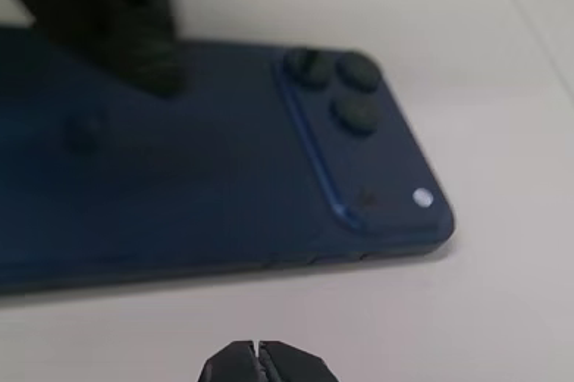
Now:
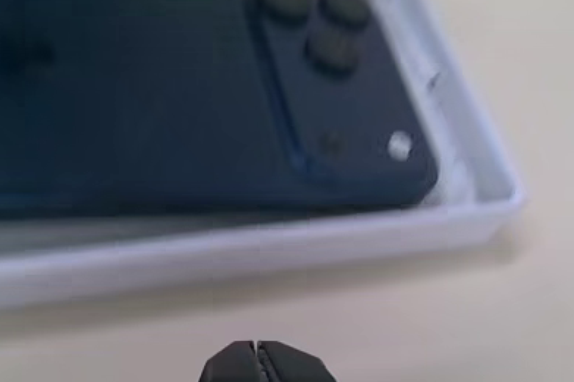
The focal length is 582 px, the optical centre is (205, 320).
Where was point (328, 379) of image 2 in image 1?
on the gripper
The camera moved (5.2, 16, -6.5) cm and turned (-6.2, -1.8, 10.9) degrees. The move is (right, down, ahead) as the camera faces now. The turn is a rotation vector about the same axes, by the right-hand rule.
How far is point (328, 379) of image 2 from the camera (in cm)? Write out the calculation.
Match in image 1: it moves with the camera, so can't triangulate
Estimated depth ~ 7.7 cm
